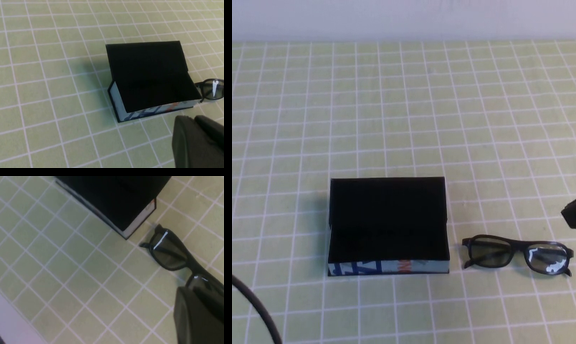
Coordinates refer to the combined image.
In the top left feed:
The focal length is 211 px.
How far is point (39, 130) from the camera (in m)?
0.327
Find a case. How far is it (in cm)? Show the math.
Position in the image: (151, 75)
Edge pixels: (144, 42), (158, 113)
Apparent size = sqrt((158 - 144)^2 + (113 - 42)^2) = 72 px
True size ≈ 13.5 cm
Depth = focal length * true size / apparent size = 211 * 13.5 / 72 = 39.6 cm
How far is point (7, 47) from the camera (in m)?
0.391
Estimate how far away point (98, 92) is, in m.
0.387
